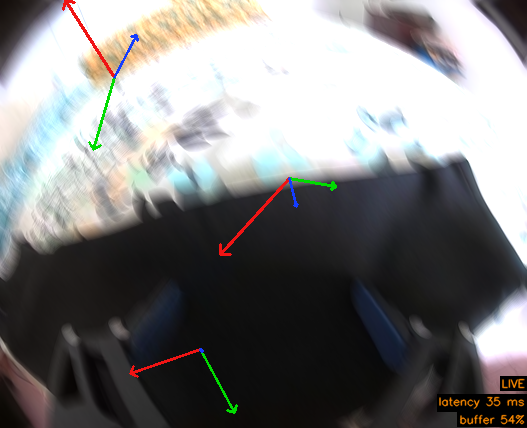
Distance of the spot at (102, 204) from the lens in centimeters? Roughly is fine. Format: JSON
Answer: {"value_cm": 17}
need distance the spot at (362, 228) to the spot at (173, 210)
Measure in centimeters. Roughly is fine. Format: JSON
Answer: {"value_cm": 13}
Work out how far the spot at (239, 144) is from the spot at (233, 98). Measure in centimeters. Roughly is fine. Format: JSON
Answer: {"value_cm": 11}
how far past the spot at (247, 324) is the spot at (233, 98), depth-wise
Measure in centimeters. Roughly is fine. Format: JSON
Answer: {"value_cm": 12}
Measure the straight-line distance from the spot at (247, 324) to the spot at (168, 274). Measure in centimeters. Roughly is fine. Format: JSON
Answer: {"value_cm": 6}
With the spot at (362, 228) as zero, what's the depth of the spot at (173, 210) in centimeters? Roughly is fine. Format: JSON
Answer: {"value_cm": 2}
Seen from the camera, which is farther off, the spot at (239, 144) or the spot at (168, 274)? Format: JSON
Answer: {"value": "spot at (239, 144)"}
